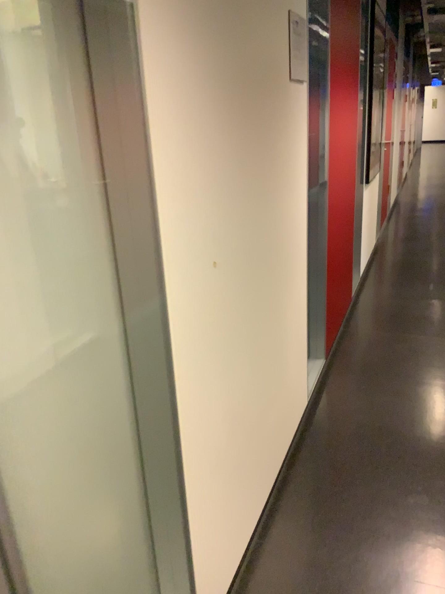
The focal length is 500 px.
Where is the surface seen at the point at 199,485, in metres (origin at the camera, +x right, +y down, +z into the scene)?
(-0.06, 0.48, 1.23)

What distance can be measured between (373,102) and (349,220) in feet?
6.67

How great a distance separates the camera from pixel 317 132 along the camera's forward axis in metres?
2.19

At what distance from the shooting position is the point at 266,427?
175cm

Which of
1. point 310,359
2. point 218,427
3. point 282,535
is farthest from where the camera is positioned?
point 310,359

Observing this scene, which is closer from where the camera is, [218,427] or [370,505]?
[218,427]

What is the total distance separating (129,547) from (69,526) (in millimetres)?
274

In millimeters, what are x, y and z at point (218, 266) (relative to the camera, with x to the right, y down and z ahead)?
(-9, -59, 1237)

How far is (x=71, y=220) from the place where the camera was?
2.84 ft

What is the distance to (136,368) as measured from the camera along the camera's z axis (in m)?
1.06

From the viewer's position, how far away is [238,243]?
138cm

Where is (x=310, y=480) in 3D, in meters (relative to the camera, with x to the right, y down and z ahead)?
(0.36, 0.76, 1.98)

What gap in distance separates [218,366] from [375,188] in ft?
13.4

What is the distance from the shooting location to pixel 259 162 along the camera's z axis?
1487 mm

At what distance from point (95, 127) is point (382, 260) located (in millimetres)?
4371

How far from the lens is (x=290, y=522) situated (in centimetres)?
179

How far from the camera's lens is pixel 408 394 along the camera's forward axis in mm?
2543

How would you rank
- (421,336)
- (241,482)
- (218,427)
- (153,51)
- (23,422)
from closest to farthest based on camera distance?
(23,422), (153,51), (218,427), (241,482), (421,336)

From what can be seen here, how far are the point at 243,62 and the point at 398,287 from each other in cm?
320

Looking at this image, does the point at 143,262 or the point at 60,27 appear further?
the point at 143,262

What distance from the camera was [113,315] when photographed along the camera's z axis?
100cm

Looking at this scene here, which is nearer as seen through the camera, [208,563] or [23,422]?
[23,422]

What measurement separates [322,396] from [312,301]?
542mm
